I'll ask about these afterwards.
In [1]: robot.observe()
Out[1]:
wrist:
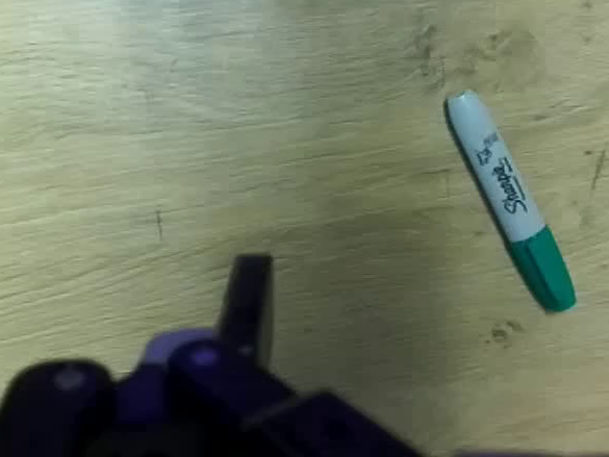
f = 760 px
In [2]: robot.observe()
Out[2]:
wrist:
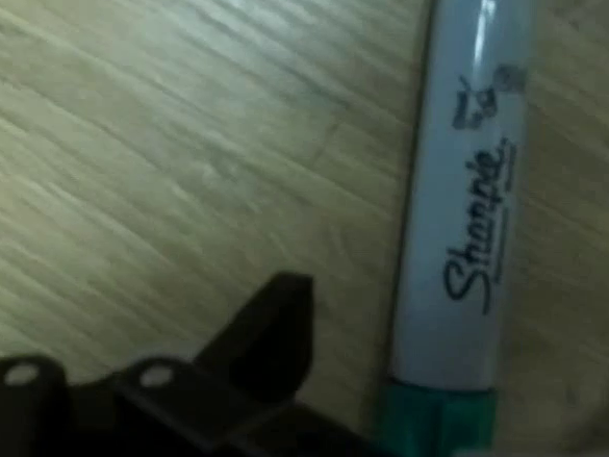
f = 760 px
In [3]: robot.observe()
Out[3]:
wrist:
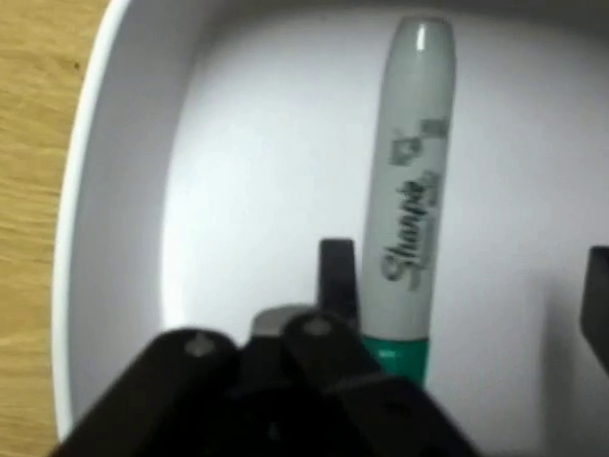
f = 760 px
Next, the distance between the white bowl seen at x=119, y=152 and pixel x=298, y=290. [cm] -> About 6.5 centimeters.
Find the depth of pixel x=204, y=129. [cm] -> About 21.6 centimeters.
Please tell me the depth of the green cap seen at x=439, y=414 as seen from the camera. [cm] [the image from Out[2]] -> About 14.8 centimeters.
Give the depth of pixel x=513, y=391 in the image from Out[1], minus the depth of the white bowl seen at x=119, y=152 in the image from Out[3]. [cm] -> 25.3 centimeters.
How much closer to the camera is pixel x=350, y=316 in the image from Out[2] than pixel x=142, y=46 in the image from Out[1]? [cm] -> 20.7 centimeters.
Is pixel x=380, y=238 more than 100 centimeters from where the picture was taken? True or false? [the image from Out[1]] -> False.
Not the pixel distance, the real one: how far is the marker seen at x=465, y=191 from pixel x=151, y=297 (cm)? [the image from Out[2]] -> About 6.6 centimeters.
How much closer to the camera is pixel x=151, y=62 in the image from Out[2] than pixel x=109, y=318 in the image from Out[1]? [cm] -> 24.7 centimeters.
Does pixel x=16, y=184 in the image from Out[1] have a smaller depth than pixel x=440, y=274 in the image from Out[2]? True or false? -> False.
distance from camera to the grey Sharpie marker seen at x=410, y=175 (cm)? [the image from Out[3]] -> About 20.1 centimeters.
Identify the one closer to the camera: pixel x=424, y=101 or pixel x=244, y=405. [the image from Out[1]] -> Pixel x=244, y=405.
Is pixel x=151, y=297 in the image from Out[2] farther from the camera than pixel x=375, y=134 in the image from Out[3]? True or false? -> False.
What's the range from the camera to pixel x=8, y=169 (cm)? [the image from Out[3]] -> About 23.3 centimeters.
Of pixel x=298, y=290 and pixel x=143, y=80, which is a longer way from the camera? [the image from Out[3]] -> Pixel x=298, y=290.
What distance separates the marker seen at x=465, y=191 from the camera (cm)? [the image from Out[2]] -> About 14.6 centimeters.
